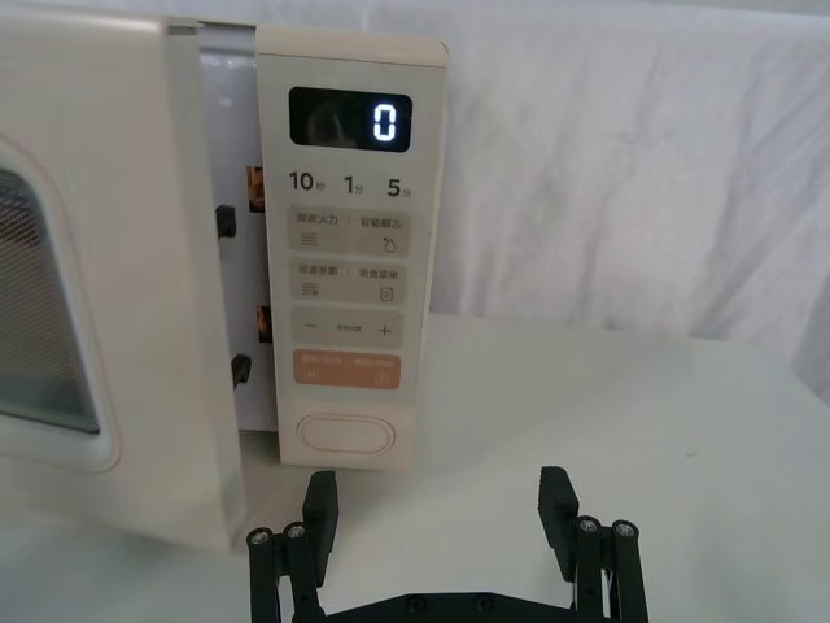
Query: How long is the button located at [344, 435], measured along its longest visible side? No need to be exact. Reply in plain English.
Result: I'd guess 6 cm.
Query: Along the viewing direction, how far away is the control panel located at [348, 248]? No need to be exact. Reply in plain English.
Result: About 28 cm from the camera.
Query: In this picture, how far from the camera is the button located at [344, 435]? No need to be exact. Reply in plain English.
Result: Roughly 34 cm from the viewpoint.
